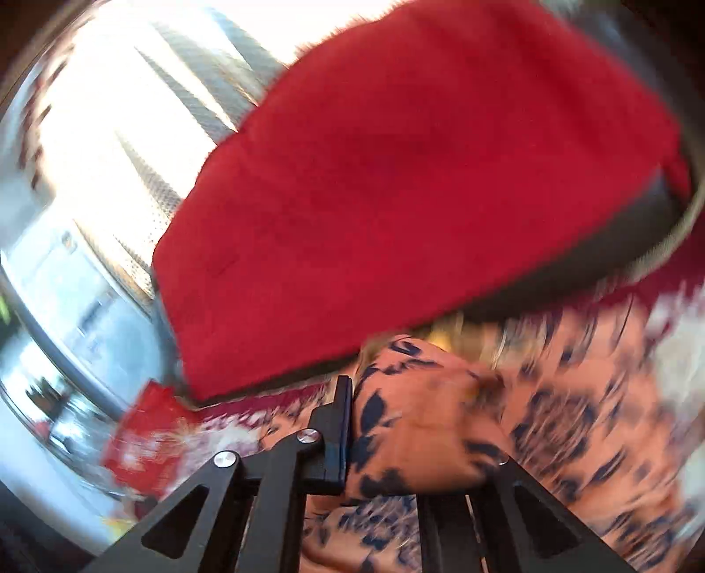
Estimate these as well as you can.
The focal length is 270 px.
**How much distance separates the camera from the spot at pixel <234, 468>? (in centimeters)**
6

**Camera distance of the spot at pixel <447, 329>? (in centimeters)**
29

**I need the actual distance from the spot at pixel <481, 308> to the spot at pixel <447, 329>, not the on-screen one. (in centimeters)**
5

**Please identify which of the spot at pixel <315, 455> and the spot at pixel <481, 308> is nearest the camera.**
spot at pixel <315, 455>

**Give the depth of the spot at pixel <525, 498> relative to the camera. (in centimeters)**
5

